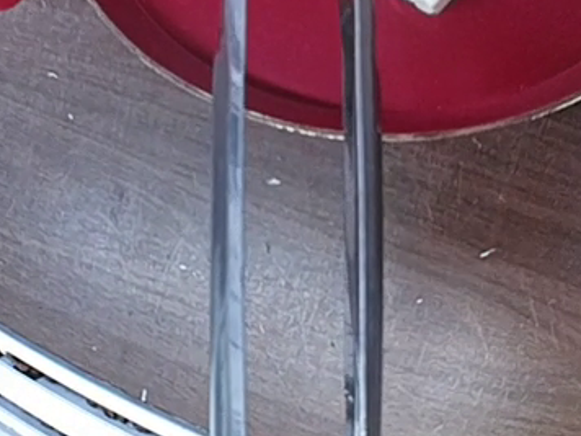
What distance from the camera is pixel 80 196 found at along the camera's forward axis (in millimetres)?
246

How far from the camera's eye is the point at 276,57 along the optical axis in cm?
21.4

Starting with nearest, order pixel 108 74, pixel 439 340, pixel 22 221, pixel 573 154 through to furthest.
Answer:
pixel 573 154 < pixel 439 340 < pixel 108 74 < pixel 22 221

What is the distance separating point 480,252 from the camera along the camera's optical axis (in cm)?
20.7

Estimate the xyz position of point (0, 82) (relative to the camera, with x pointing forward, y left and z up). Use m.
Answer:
(0.252, 0.149, 0.068)

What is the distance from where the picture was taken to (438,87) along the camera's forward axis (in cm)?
20.1

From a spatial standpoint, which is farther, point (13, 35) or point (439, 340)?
point (13, 35)

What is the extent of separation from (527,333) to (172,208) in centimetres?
15.7

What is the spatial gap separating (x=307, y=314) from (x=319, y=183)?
0.054 m

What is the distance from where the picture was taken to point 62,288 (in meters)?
0.255

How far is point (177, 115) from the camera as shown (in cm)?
23.0

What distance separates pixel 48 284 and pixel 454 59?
0.700ft

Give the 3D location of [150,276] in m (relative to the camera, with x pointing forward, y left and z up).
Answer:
(0.242, 0.062, -0.027)

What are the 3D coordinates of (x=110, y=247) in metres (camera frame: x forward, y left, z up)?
(0.245, 0.083, -0.014)

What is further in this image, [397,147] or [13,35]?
[13,35]

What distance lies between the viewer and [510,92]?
0.194 m

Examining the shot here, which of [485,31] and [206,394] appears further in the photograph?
[206,394]

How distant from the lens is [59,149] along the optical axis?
0.809 ft

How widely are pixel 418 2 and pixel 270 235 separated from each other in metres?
0.108

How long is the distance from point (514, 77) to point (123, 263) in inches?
7.25

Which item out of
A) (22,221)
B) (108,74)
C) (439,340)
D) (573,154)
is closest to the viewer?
(573,154)

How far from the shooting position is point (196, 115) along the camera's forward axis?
0.228 metres

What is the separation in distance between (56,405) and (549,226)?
0.251m
